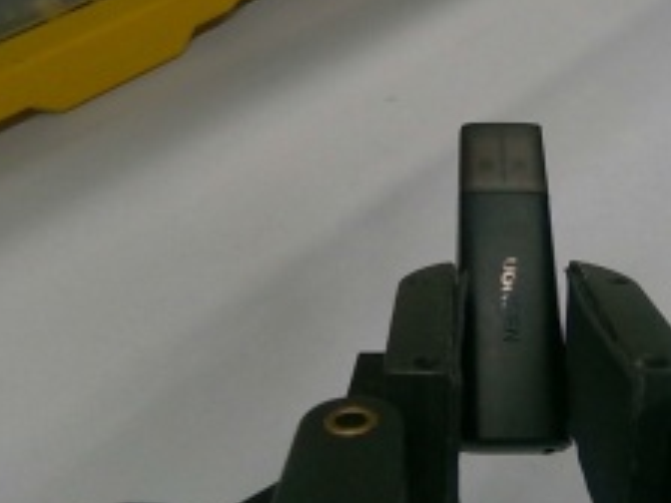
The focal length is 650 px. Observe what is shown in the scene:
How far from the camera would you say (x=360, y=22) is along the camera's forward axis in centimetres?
26.9

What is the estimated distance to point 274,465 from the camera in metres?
0.173

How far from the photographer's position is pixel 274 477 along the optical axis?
0.171 m

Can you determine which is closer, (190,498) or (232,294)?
(190,498)

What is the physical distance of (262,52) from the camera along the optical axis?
264 millimetres

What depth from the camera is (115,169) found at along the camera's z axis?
0.780 feet

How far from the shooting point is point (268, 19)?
0.901 ft

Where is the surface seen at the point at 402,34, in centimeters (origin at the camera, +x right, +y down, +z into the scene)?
(2.8, -8.6, 26.2)

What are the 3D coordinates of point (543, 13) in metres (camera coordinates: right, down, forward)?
(0.086, -0.099, 0.262)

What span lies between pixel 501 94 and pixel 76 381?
0.170m

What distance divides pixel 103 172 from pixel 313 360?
0.342ft

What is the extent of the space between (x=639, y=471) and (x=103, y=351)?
163 millimetres

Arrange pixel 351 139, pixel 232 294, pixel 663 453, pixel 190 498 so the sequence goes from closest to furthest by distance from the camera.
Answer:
1. pixel 663 453
2. pixel 190 498
3. pixel 232 294
4. pixel 351 139

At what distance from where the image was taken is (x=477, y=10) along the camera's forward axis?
0.266 metres

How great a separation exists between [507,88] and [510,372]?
177 millimetres

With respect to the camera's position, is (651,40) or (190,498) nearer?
(190,498)

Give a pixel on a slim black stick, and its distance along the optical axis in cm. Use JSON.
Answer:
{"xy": [504, 282], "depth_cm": 9.1}

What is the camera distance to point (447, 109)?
0.237 m
